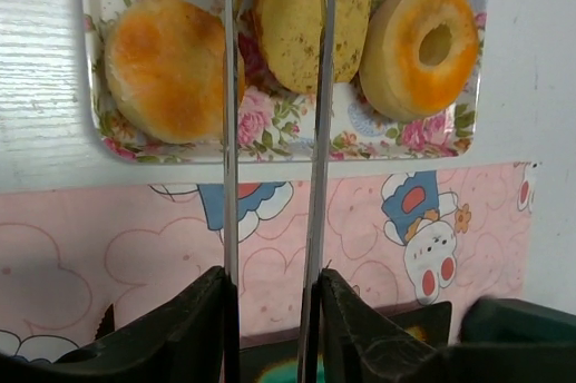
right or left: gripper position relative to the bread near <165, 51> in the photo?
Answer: Right
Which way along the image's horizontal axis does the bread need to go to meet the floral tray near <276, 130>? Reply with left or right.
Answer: Right
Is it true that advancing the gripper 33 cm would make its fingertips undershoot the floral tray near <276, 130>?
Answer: No
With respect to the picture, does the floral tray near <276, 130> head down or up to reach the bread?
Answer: Up
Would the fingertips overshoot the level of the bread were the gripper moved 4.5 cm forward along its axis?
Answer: No
